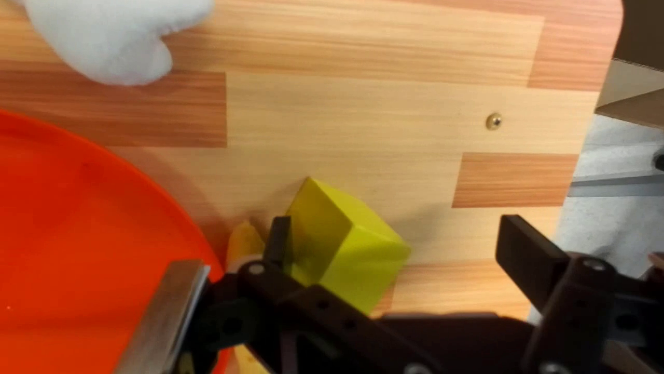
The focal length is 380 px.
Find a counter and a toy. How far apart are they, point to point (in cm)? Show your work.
Counter: at (342, 114), depth ≈ 16.7 cm
Toy: at (358, 249), depth ≈ 13.9 cm
Gap in the image plane ≈ 5.5 cm
Depth gap = 16.7 − 13.9 = 2.8 cm
Straight-line distance = √(gap in the image plane² + depth gap²) = √(5.5² + 2.8²) = 6.2 cm
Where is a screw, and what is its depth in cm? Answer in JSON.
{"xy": [493, 121], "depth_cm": 18.2}
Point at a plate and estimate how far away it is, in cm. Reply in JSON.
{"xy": [88, 217], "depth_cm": 16.1}
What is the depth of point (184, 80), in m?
0.150
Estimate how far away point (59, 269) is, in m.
0.167
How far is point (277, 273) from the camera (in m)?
0.110
